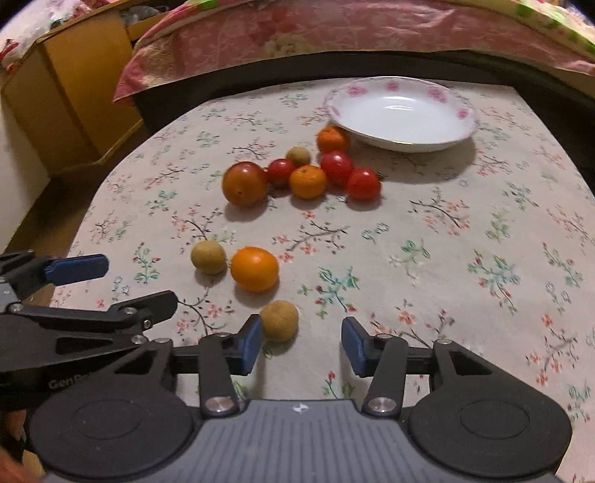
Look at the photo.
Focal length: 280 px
Report the depth difference of the white floral dish at column 402, row 112 with respect to point column 111, row 300. In millimetres, please.
Answer:
81
Report the depth difference of point column 283, row 54 with respect to the flowered bench at column 465, row 260. In millimetres, please.
Answer:
185
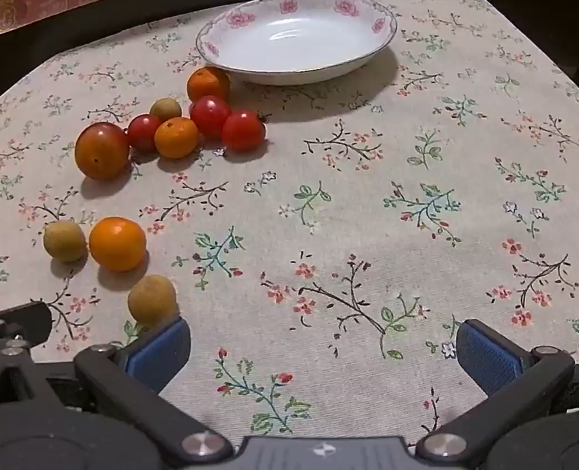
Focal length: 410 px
Report the depth difference of point column 237, row 17 with respect to the matt printed cloth at column 375, row 197. In millimetres, please.
Answer:
137
